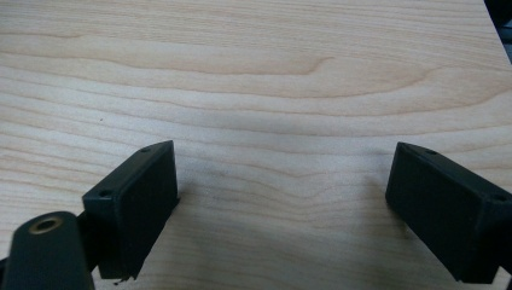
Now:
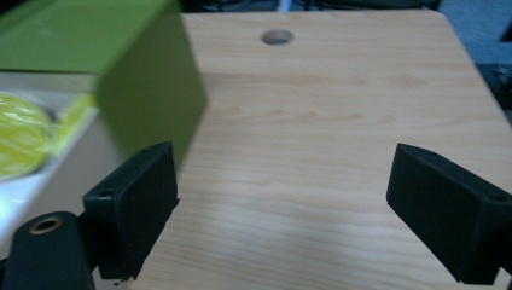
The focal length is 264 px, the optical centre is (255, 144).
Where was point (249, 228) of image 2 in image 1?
[18, 99]
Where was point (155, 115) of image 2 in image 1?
out of view
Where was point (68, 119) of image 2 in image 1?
out of view
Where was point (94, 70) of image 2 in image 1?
out of view
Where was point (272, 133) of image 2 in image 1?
out of view
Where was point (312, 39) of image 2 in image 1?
out of view
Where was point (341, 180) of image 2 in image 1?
[197, 32]
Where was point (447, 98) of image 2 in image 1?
out of view
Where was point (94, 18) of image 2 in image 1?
out of view
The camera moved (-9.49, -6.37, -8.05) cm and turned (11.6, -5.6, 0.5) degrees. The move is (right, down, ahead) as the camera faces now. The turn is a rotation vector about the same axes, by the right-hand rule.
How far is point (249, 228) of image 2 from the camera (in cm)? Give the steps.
Match in image 1: (18, 99)
Lens distortion: small
With the camera's turn undone = (18, 99) rotated by (-11.6, 5.6, -0.5) degrees = (63, 156)
Shift in x = 63 - 249 = -186 px
Pixels from centre = 63 - 255 = -192 px
Depth = (focal length * move right - pixels from centre * move ahead) / shift = (264 * (-9.49) - (-192) * (-8.05)) / (-186) = (-2505.36 - 1545.6) / (-186) = -4050.96 / (-186) = 21.8 cm
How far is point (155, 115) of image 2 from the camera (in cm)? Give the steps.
Match in image 1: out of view, so can't triangulate
Depth by eye ≈ 20.8 cm
